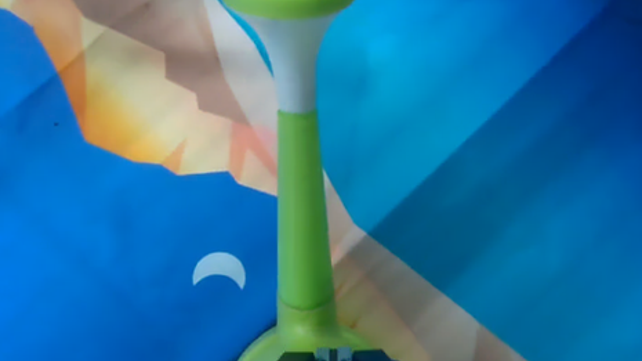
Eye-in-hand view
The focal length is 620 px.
The distance from the camera to the point at [467, 277] comes out to 44.8 centimeters.
The distance from the camera to the point at [530, 345] comes out to 44.9 centimeters.
The estimated depth of the point at [392, 318] from the camera is 44.6 centimeters.
Measured from the camera, the point at [263, 158] is 44.5 centimeters away.
